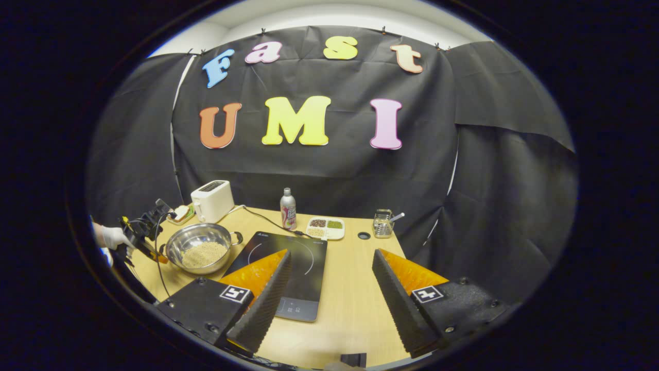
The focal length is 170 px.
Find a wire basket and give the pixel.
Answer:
[382, 224]

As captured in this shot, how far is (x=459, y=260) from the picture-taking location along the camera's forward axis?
649mm

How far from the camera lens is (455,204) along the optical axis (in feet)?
2.518

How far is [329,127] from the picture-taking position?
805 mm

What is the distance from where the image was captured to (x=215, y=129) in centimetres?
79.7

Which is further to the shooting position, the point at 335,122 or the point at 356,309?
the point at 335,122

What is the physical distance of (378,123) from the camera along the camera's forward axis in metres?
0.766

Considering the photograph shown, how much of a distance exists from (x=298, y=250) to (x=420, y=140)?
0.839 m

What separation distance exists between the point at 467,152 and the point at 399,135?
1.388ft

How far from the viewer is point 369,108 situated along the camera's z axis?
2.489ft

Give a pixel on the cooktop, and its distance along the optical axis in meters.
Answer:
(304,288), 0.349 meters

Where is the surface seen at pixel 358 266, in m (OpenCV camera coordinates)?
(0.093, 0.289, 0.491)

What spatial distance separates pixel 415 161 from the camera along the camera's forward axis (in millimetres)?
812

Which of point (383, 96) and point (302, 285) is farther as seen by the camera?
point (383, 96)

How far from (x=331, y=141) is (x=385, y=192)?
1.410 ft

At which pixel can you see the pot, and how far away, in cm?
(202, 252), 41.4 cm

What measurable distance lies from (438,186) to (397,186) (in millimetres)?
277

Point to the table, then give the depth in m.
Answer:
(355, 304), 0.334 m

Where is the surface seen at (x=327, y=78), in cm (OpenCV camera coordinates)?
(-1.8, -69.4, 71.7)

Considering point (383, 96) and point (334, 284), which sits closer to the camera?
point (334, 284)

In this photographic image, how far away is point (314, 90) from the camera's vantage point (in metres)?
0.752
